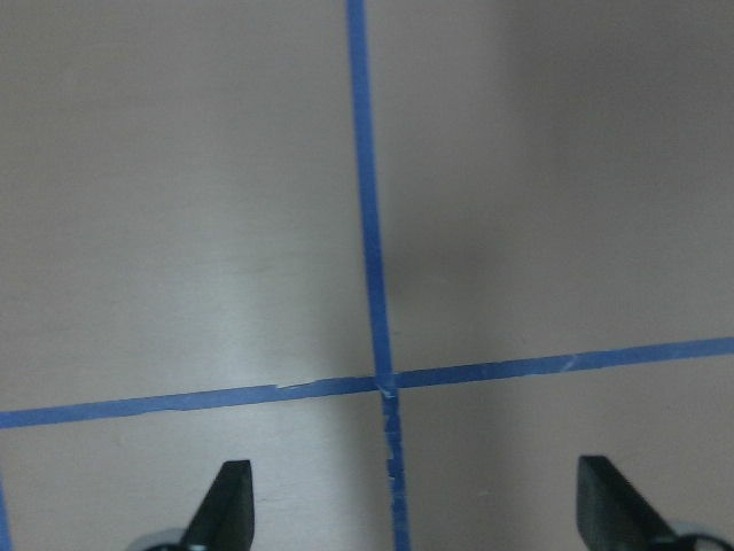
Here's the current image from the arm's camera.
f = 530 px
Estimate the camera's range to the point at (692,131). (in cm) 28.6 cm
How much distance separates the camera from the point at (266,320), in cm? 30.3 cm
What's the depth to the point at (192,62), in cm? 28.7 cm
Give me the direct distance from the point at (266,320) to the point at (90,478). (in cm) 14.4 cm
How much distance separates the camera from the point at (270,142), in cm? 29.1 cm
